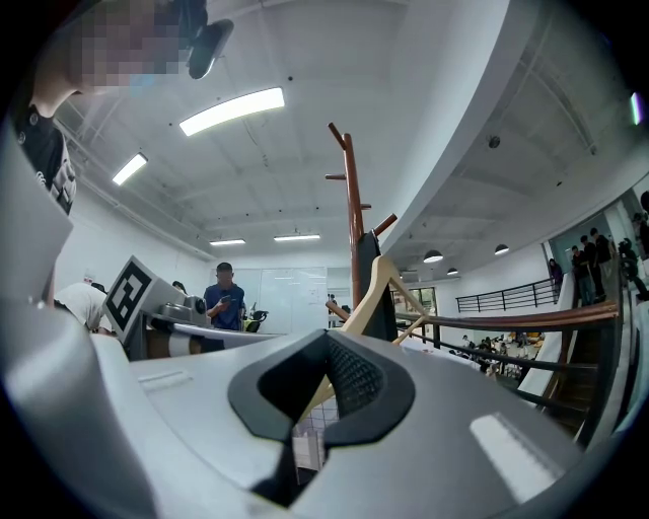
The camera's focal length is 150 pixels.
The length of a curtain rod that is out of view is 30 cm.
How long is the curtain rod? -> The curtain rod is 30 cm long.
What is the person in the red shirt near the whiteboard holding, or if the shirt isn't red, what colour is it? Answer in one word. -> Blue
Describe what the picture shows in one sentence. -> A fisheye view past a grey and black gripper shows a white-walled room with a brown wooden stand with pegs, a wooden hanger, ceiling lights, and several people in the background.
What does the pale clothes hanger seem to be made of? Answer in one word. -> Wood
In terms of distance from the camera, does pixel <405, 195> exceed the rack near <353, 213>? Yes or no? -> Yes.
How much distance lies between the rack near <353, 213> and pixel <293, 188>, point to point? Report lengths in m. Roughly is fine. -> Roughly 3.4 metres.
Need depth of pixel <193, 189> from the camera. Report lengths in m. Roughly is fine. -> Roughly 2.9 metres.
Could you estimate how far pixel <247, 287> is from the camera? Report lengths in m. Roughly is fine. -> Roughly 4.7 metres.
